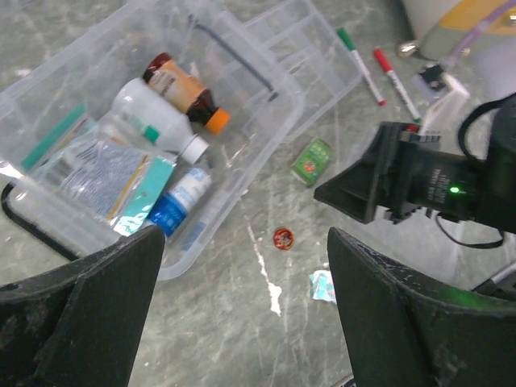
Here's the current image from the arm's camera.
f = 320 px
Work out how far left or right the green packet @ 312,161 is from the claw. Give it in mm.
Answer:
67 millimeters right
Where does the white bottle @ 165,126 sit laterally compared with the fingertips, in mm?
Answer:
96 millimeters left
Approach-axis distance from fingertips to the green packet @ 312,161, please. Give it in mm.
Answer:
around 215 millimeters
how far forward along the gripper's axis is the white bottle @ 165,126 relative to the finger tips
Give it in mm.
Answer:
around 176 millimeters
